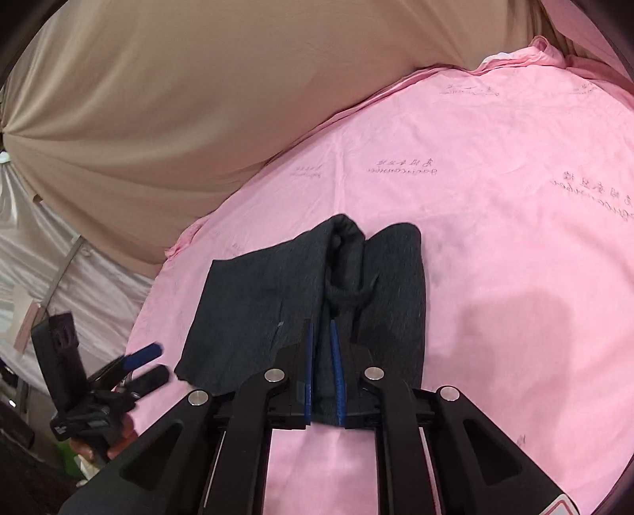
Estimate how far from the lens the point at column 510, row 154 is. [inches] 5.8 inches
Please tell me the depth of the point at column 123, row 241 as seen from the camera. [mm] 769 millimetres
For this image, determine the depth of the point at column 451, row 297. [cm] 13.9 centimetres
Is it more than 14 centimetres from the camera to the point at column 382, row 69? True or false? True
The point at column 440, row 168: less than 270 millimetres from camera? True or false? True
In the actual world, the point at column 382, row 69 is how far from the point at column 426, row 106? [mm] 162 millimetres
